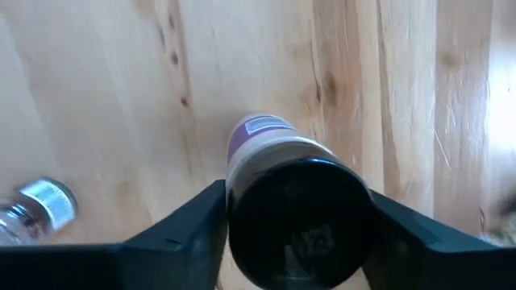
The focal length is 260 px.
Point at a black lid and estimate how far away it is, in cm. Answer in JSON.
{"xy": [303, 228], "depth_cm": 7.7}
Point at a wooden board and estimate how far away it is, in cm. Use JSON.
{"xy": [135, 76], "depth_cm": 16.0}
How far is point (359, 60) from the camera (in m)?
0.178
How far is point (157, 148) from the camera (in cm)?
17.2
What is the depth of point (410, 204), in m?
0.212
